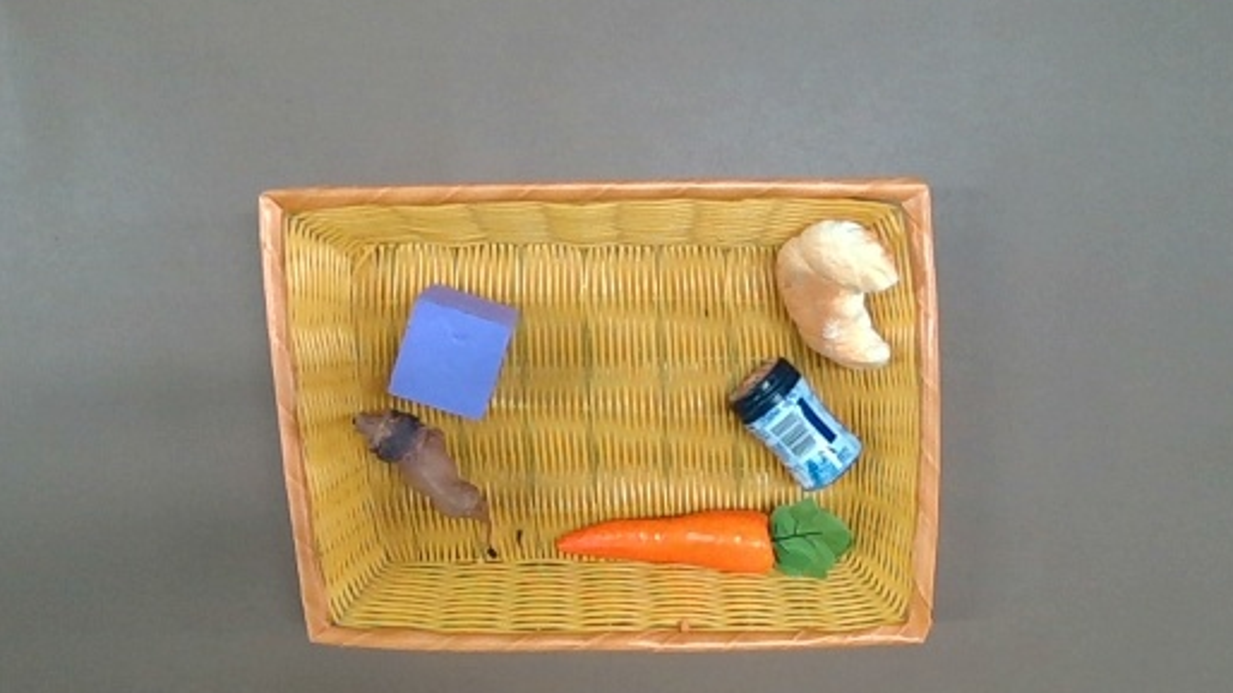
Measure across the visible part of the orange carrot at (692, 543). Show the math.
Actual size ≈ 14.1 cm
Edges: (557, 543), (771, 543)
Size in the image = 771 − 557 = 214 px
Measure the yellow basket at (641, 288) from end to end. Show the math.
Actual size ≈ 39.4 cm
Edges: (282, 423), (937, 411)
Size in the image = √((937 − 282)² + (423 − 411)²) = 655 px
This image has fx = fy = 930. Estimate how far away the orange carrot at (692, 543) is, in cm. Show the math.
Depth = focal length × actual size / size in the image = 930 × 14.1 / 214 = 61.3 cm
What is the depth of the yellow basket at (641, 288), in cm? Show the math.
Depth = focal length × actual size / size in the image = 930 × 39.4 / 655 = 55.9 cm
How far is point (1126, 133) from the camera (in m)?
0.582
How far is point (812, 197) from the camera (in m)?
0.535
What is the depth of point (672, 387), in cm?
61.0
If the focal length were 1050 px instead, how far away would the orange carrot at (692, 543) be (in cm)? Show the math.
Depth = focal length × actual size / size in the image = 1050 × 14.1 / 214 = 69.2 cm
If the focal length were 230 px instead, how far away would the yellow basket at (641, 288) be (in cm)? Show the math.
Depth = focal length × actual size / size in the image = 230 × 39.4 / 655 = 13.8 cm
